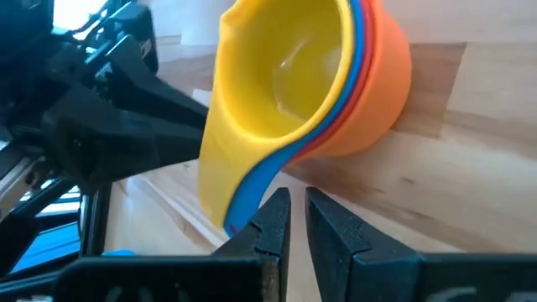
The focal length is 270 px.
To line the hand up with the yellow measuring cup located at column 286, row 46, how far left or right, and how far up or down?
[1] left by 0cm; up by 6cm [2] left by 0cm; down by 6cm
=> 1
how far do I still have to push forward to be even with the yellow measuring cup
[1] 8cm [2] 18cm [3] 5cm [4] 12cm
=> 3
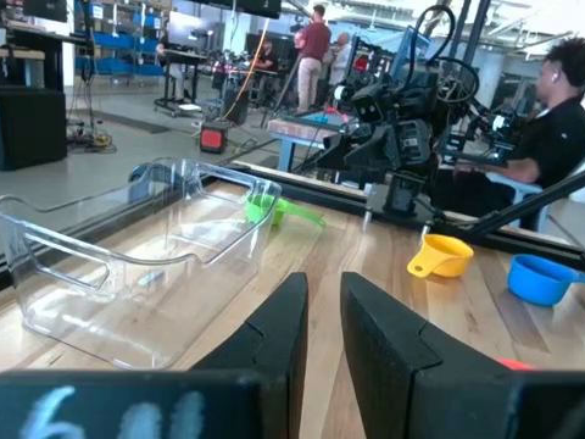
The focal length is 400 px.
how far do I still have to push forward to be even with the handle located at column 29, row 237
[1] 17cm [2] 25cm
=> 1
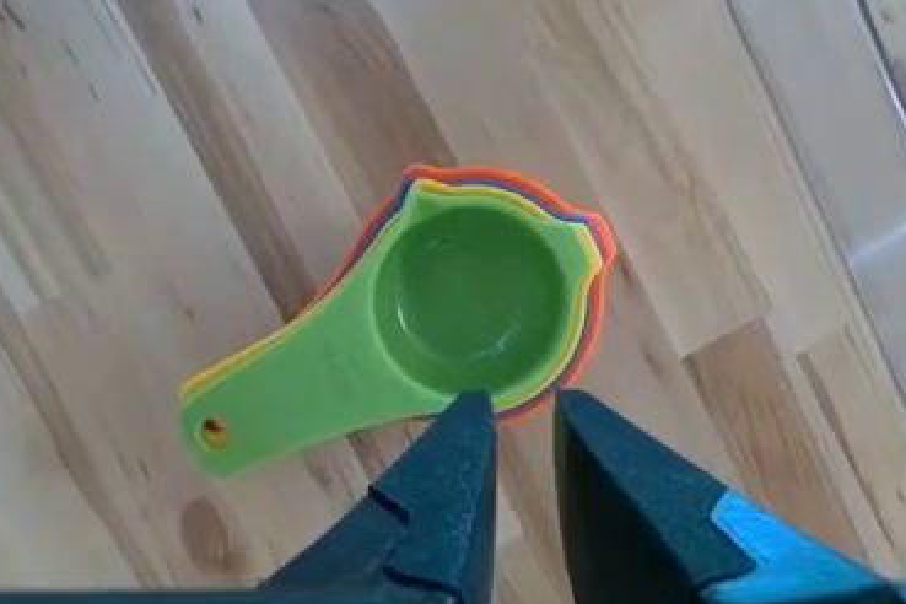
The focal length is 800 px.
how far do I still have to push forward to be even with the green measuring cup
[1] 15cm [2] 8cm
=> 1
